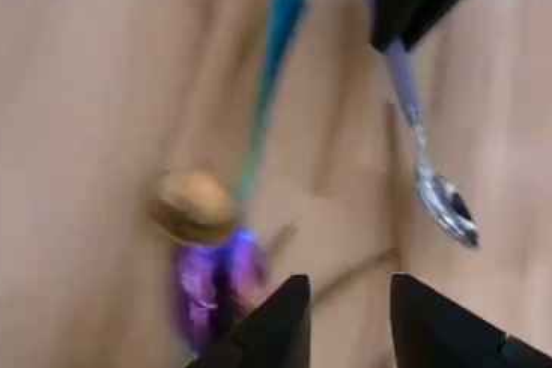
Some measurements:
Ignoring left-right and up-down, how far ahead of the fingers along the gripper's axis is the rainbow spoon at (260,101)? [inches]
6.1 in ahead.
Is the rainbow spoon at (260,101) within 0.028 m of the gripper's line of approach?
No
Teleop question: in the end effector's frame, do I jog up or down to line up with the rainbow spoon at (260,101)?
Shift up.
